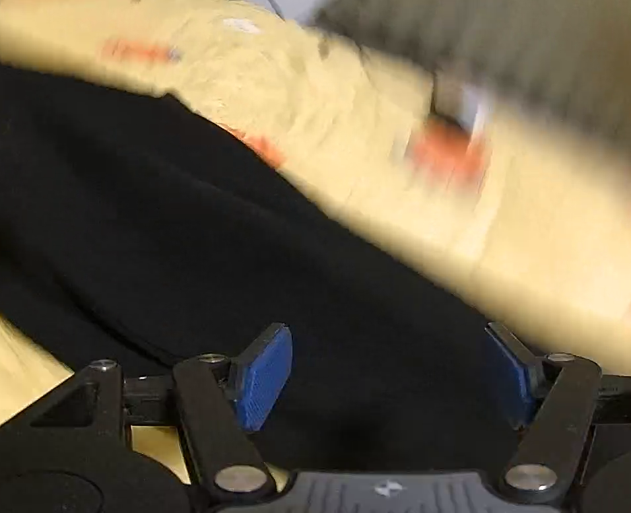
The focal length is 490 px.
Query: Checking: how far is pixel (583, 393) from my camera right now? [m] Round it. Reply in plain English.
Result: It's roughly 0.08 meters from the lens.
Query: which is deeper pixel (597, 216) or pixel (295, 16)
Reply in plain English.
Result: Pixel (295, 16) is deeper.
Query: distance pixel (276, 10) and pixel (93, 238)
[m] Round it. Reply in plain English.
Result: approx 1.10 meters
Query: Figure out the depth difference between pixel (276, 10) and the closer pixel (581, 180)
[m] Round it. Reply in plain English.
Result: Pixel (276, 10) sits 0.51 meters further back.
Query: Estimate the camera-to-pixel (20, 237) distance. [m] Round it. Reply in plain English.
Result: About 0.20 meters from the camera.
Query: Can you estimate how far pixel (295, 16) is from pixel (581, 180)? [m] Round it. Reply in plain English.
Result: 0.83 meters or so.
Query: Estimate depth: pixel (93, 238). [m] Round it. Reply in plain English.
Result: 0.22 meters or so.
